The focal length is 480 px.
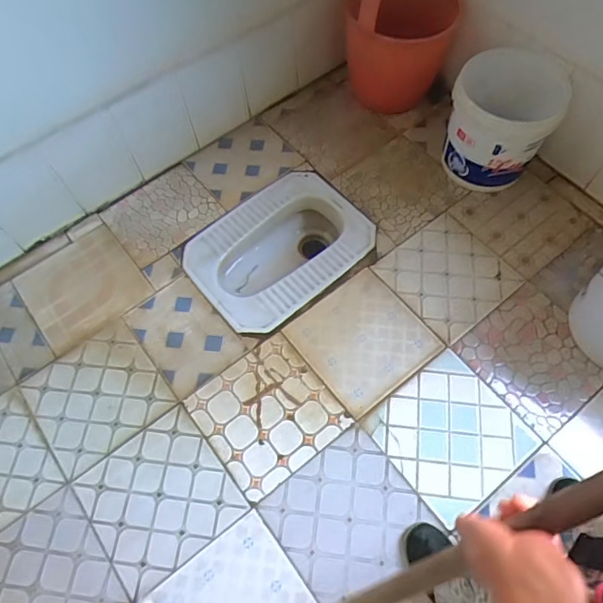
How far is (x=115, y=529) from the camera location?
103.1 centimetres

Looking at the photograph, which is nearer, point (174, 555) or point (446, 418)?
point (174, 555)

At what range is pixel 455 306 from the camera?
1.216 metres

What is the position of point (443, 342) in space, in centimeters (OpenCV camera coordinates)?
(35.2, 10.2, 118.6)

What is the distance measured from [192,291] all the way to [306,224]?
0.408 metres

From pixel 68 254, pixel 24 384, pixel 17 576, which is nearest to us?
pixel 17 576

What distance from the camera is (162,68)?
49.48 inches

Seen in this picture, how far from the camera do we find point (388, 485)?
1055mm

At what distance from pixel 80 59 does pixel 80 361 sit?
30.04 inches

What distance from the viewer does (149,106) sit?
54.01 inches

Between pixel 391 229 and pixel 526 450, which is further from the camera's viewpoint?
pixel 391 229

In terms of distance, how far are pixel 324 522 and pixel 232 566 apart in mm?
211

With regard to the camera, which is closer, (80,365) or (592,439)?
(592,439)

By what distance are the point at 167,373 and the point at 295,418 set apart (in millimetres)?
333

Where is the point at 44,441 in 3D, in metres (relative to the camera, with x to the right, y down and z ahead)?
(-0.601, 0.326, 1.115)

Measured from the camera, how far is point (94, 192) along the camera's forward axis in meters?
1.346

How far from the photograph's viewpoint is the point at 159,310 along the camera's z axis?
1233 millimetres

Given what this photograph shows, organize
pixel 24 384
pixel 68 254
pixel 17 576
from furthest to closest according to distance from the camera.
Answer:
pixel 68 254, pixel 24 384, pixel 17 576

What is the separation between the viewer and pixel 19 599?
97.9 centimetres

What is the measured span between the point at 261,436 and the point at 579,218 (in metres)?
1.026

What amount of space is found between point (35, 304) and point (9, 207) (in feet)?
0.862

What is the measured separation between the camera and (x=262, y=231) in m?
1.366

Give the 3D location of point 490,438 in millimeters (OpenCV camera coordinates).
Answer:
(429, 313, 1087)
